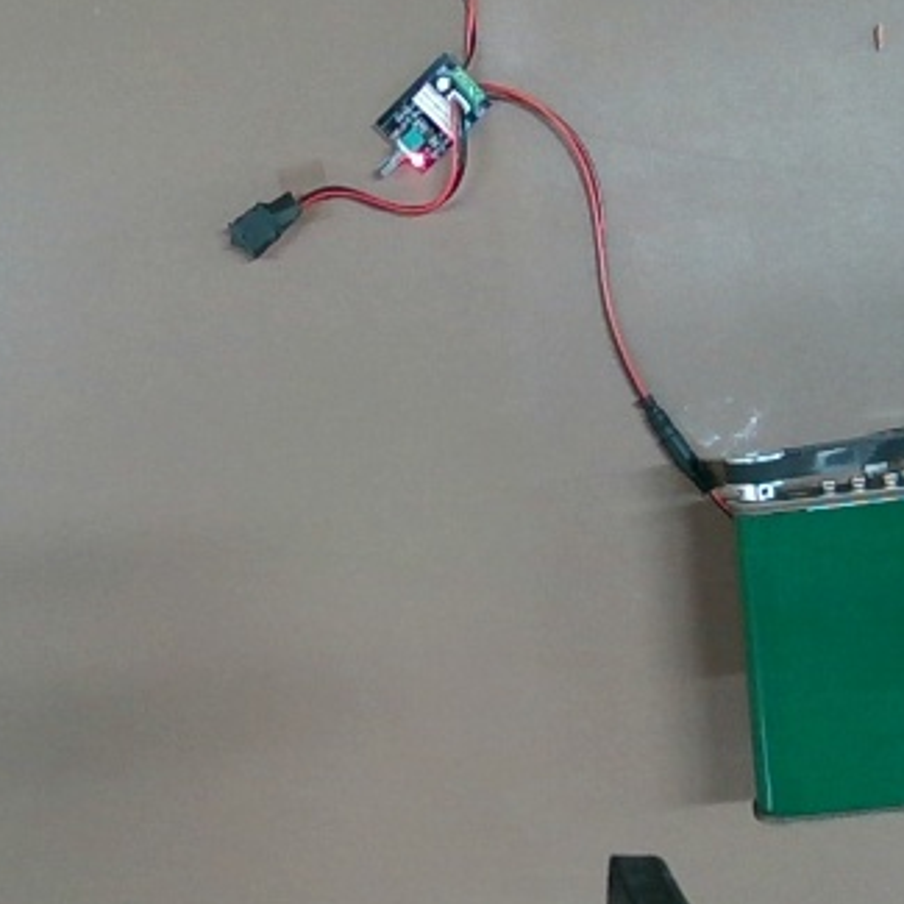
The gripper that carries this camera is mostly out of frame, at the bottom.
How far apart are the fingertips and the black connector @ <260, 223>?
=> 17.0 inches from the fingertips.
